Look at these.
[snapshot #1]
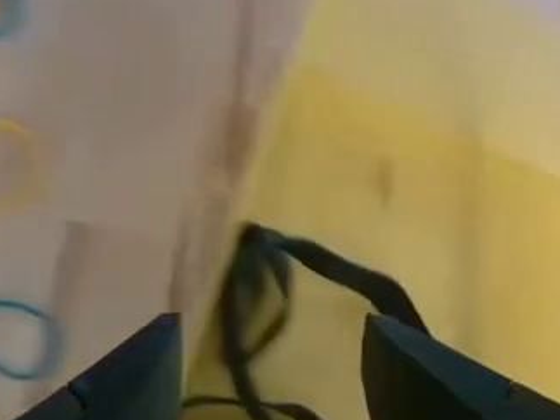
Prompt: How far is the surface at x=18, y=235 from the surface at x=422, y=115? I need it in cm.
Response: 18.4 cm

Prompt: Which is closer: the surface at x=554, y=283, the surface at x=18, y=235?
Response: the surface at x=18, y=235

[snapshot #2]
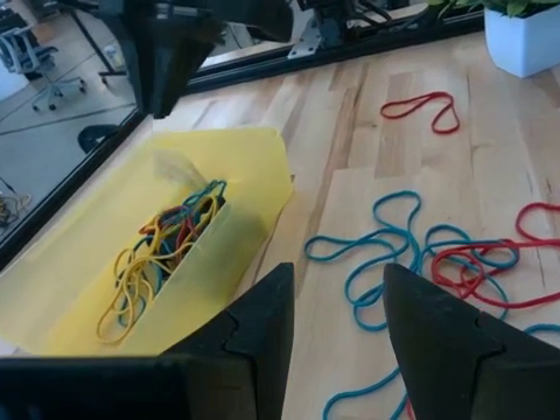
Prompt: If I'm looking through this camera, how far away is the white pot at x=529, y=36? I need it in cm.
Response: 35.5 cm

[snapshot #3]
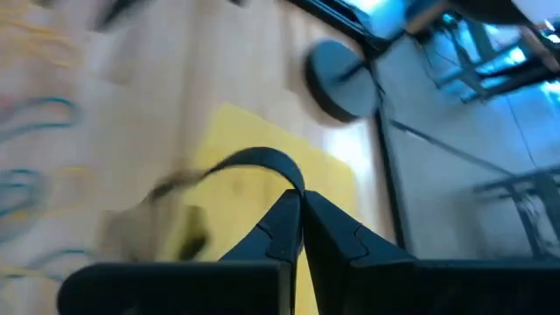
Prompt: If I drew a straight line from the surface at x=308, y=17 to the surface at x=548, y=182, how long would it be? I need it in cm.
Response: 347.3 cm

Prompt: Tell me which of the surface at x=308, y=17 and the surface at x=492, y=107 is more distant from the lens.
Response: the surface at x=492, y=107

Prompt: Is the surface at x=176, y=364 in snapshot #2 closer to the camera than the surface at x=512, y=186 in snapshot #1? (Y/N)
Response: Y

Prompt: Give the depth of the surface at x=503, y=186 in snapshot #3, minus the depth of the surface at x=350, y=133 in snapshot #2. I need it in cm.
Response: 256.9 cm

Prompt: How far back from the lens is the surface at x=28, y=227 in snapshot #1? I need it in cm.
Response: 20.4 cm

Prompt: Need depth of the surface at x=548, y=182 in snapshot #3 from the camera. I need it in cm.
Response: 277.4 cm

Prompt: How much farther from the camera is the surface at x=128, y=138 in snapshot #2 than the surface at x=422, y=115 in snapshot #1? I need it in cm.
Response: 39.1 cm

